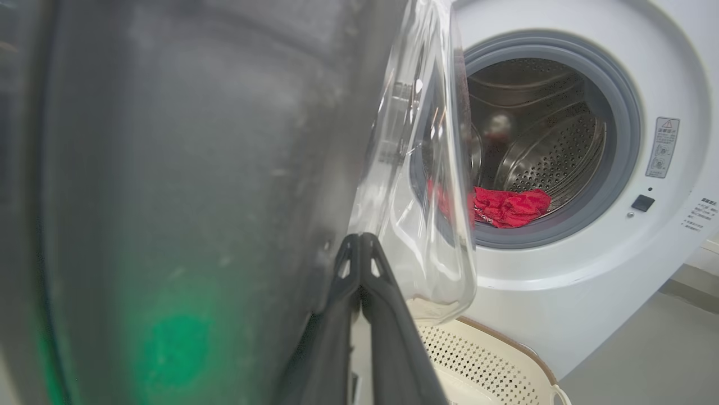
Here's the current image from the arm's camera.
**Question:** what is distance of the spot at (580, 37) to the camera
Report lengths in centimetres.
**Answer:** Around 35.0 cm.

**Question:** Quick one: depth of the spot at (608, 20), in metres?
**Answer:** It's about 0.331 m away.

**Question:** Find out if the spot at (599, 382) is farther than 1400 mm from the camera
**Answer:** nope

